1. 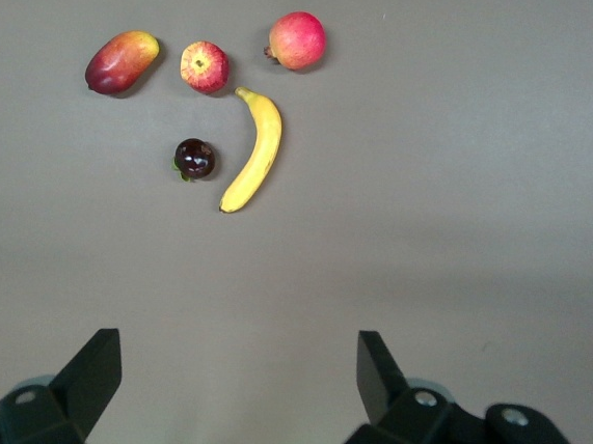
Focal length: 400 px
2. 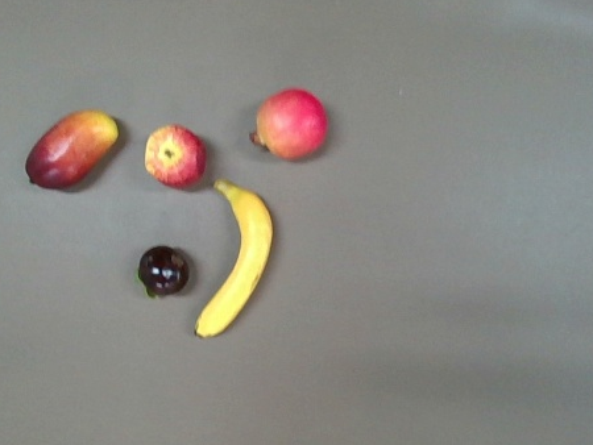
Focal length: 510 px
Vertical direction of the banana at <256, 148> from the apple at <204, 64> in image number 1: down
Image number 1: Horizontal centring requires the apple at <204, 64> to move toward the right.
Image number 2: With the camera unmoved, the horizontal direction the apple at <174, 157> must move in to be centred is right.
